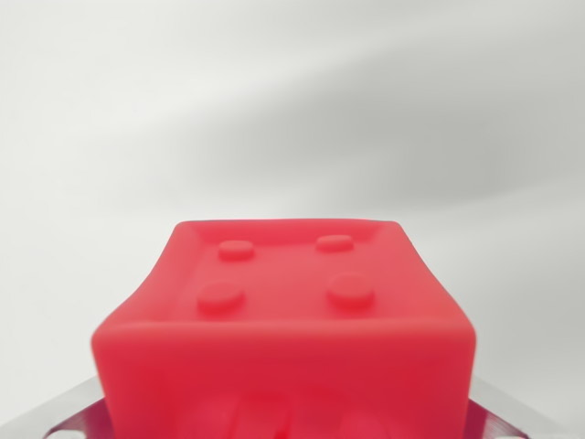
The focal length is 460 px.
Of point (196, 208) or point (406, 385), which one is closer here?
point (406, 385)

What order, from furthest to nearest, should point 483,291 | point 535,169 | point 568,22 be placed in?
point 483,291 > point 535,169 > point 568,22

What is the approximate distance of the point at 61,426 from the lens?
7.9cm

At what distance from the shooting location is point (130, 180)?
249 mm

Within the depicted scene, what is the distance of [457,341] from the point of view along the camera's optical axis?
6.8 centimetres

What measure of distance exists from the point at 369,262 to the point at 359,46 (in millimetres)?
166

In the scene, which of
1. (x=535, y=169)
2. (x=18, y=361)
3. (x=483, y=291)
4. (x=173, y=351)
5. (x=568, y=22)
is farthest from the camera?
(x=18, y=361)

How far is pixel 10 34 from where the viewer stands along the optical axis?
0.749 ft

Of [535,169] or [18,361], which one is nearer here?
[535,169]

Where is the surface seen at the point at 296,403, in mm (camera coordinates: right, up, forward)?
(0, -28, 71)

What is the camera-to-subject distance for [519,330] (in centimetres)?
27.0

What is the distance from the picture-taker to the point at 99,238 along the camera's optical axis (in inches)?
10.18

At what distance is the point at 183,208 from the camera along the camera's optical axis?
25.2cm

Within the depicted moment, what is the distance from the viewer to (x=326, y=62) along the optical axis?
9.02 inches

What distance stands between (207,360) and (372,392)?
2.5 cm

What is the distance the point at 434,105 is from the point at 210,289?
19.3cm

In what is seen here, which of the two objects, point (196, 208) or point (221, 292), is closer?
point (221, 292)

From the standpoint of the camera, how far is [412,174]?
24.4cm

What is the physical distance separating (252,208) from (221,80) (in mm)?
68

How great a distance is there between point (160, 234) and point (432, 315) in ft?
0.69

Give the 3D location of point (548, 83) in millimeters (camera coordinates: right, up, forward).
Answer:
(123, 68, 230)

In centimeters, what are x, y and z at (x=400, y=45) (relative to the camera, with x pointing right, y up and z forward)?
(4.9, 8.5, 22.6)

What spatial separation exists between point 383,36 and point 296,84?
0.05m
